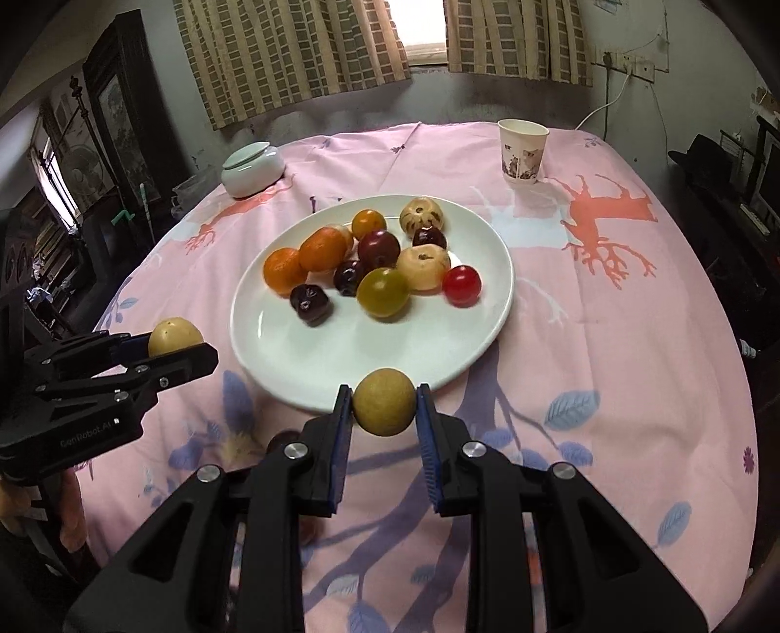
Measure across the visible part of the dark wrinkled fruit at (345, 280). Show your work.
Actual size ≈ 3.3 cm
Endpoints: (340, 293), (355, 260)
Apparent size = √((355 − 340)² + (293 − 260)²) = 36 px
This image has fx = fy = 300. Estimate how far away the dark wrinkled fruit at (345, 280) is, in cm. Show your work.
Distance from the camera = focal length × actual size ÷ apparent size = 300 × 3.3 ÷ 36 = 27.5 cm
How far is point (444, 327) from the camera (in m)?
0.234
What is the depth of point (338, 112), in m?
0.988
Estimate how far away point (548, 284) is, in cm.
24.2
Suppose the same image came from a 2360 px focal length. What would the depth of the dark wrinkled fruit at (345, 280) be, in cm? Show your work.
Distance from the camera = focal length × actual size ÷ apparent size = 2360 × 3.3 ÷ 36 = 216.3 cm
